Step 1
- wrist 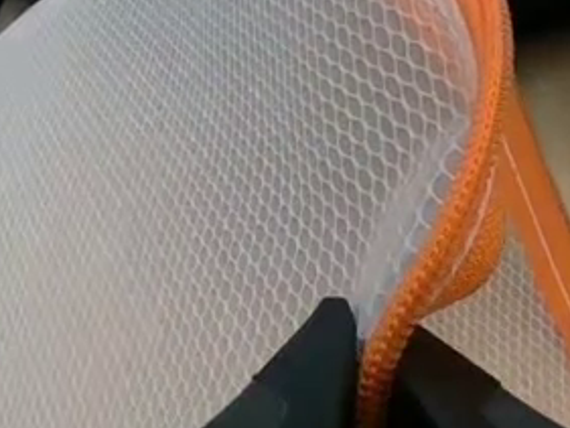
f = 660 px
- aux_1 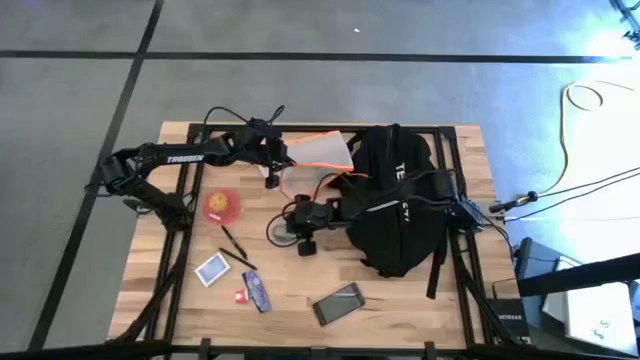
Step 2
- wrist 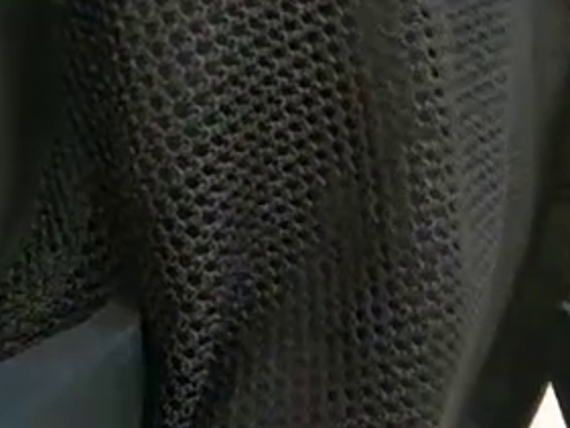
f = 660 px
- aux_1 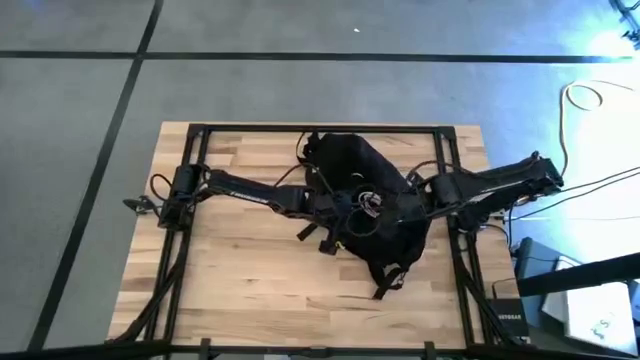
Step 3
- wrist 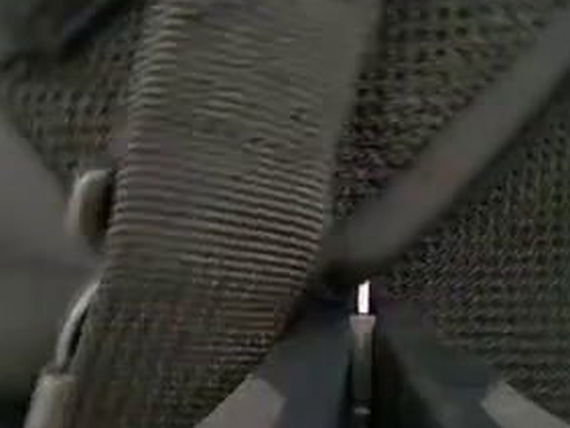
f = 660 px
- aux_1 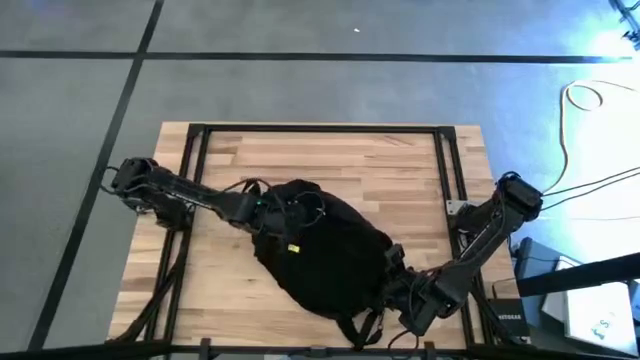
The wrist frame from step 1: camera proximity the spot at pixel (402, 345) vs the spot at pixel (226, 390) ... The spot at pixel (402, 345)
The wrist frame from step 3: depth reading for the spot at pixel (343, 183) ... 11.7 centimeters
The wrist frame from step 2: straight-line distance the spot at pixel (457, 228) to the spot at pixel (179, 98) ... 4.8 centimeters
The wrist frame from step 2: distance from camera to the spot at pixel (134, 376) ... 9.3 centimeters
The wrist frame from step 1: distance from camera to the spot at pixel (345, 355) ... 8.2 centimeters
